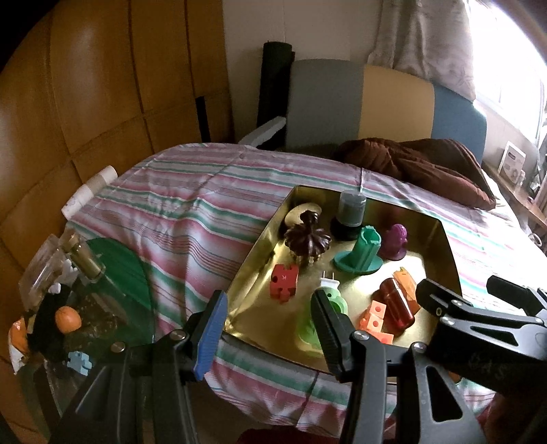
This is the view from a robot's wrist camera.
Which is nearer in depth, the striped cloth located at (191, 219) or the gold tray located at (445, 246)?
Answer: The gold tray
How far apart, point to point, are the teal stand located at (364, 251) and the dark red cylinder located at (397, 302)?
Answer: 8.0 cm
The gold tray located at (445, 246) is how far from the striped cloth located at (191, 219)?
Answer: 43.7 cm
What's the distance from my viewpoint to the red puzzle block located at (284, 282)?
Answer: 25.1 cm
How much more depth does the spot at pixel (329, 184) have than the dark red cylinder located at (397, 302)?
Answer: 23.3 cm
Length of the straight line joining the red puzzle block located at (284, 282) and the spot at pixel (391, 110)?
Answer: 100.2 cm
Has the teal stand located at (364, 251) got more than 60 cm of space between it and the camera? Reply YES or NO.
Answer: NO
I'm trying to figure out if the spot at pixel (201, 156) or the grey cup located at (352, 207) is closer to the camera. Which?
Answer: The grey cup located at (352, 207)
